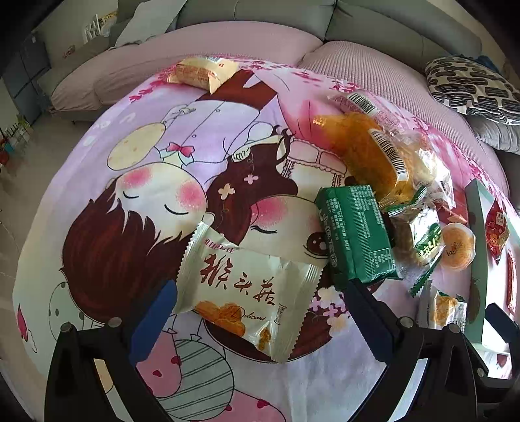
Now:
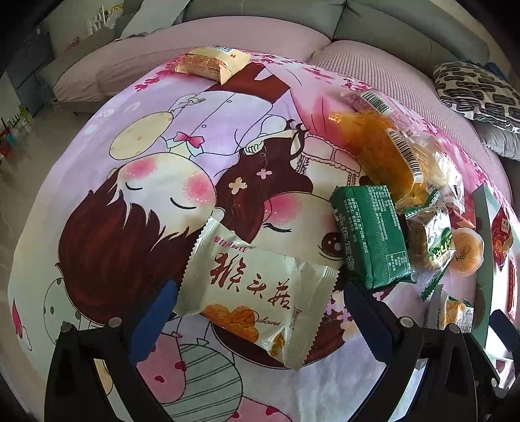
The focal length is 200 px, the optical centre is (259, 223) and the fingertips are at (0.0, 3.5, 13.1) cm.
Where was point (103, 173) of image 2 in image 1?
[102, 183]
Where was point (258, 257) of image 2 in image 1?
[244, 257]
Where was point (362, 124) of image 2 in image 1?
[347, 126]
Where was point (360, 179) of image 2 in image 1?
[346, 179]
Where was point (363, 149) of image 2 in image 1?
[348, 150]
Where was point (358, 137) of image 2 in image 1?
[343, 139]
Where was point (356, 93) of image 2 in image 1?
[342, 94]
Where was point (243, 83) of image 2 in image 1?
[232, 91]
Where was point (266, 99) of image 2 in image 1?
[254, 106]
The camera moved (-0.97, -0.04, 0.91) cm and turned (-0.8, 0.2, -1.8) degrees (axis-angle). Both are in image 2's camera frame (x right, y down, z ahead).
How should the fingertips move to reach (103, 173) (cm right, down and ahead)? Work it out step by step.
Match in image 1: (102, 183)
Lens distortion: too large to triangulate
Depth by eye ≈ 13.6 cm
Right of the camera ≈ -14.0 cm
Down from the camera ≈ -4.5 cm
Offset = (right, down, depth) - fingertips = (-14.0, -4.5, 13.6) - (0.0, 3.5, 13.1) = (-14.0, -8.0, 0.5) cm
Would closing now pinch that exact spot? no
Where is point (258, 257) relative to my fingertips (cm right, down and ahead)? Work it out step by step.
Match in image 1: (244, 257)
Lens distortion: small
Corrected for the turn = (244, 257) rotated by (0.8, -0.2, 1.8) degrees = (242, 254)
Disparity in x = 242 - 258 = -16 px
Pixels from centre = 242 - 259 = -17 px
Depth = (focal length · move right - pixels from centre · move ahead) / disparity = (200 · (-0.97) - (-17) · 0.91) / (-16) = (-194 - (-15.47)) / (-16) = -178.53 / (-16) = 11.2 cm
Right of the camera = (x - centre x) · depth / focal length = (258 - 259) · 11.2 / 200 = -0.1 cm
Down from the camera = (y - centre y) · depth / focal length = (257 - 223) · 11.2 / 200 = 1.9 cm
Offset = (right, down, depth) - fingertips = (-0.1, 1.9, 11.2) - (0.0, 3.5, 13.1) = (-0.1, -1.6, -1.9) cm
Would closing now pinch that exact spot? no
